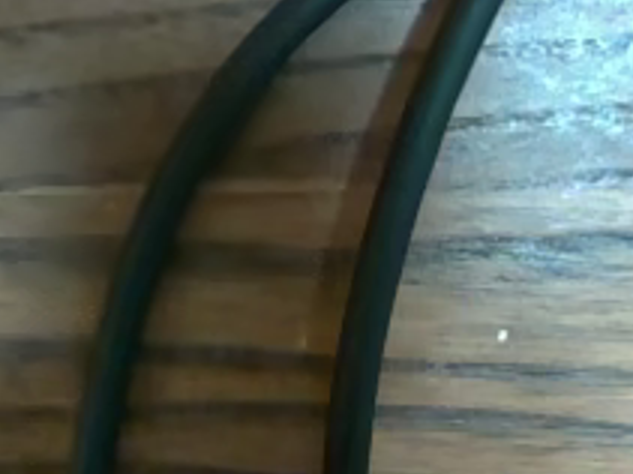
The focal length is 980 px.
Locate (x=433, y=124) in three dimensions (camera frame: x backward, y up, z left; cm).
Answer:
(-9.0, 1.0, -1.1)

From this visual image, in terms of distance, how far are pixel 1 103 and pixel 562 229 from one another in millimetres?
54

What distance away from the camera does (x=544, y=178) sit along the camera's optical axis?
0.300 feet

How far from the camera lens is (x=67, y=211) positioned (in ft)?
0.301

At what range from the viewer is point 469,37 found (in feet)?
0.291

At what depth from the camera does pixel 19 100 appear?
9.1 cm

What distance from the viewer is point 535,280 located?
0.304ft

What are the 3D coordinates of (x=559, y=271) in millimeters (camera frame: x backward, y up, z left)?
(-92, -3, -23)

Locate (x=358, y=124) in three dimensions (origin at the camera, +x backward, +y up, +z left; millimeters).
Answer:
(-91, 10, -4)

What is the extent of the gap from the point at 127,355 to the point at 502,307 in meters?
0.036

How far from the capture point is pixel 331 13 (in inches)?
3.51

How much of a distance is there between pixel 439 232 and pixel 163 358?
29 millimetres

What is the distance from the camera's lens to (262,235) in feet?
0.302

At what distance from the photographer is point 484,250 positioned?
0.303 ft

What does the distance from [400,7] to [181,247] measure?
0.030m

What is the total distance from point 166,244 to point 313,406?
0.021 m

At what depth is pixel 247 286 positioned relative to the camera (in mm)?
93

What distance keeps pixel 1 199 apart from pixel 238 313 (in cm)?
2.5
